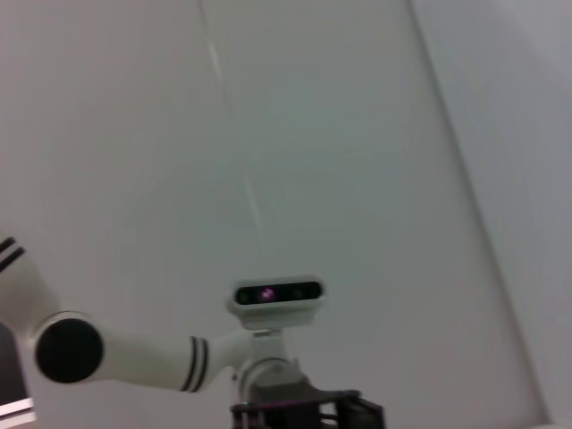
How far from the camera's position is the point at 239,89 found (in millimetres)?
996

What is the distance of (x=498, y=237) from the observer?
95.8 centimetres

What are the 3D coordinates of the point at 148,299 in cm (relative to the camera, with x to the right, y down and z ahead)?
(-24.1, 14.1, 91.4)

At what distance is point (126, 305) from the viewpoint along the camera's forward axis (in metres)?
0.907

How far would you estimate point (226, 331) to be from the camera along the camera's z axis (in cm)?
92.5

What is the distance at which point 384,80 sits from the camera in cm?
103.6

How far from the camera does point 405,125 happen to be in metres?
1.029

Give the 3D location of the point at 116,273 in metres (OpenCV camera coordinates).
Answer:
(-0.294, 0.097, 0.912)

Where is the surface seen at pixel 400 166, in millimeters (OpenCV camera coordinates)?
(204, -92, 1017)

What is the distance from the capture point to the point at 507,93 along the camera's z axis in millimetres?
900

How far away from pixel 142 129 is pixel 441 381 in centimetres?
69.1

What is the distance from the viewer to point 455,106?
1.005 m

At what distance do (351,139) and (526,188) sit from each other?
31.4cm

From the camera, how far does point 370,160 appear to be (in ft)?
3.319

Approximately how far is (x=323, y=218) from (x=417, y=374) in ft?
1.054

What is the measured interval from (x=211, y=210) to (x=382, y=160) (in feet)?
1.090

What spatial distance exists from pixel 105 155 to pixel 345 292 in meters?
0.483

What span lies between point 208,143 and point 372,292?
39.8 centimetres
